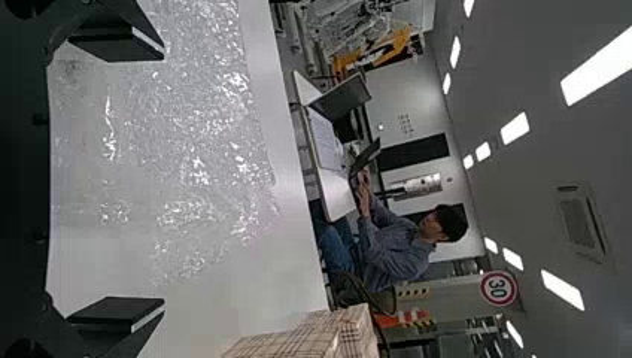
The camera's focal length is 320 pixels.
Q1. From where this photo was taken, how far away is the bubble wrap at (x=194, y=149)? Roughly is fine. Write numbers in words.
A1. one foot

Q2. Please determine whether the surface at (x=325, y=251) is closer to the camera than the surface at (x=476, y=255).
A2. yes

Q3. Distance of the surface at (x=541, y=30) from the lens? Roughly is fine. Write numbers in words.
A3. eleven feet

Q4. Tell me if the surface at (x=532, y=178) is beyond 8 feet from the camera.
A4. yes

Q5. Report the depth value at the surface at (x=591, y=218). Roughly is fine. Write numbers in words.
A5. eleven feet

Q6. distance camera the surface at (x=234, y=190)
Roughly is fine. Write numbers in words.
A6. one foot

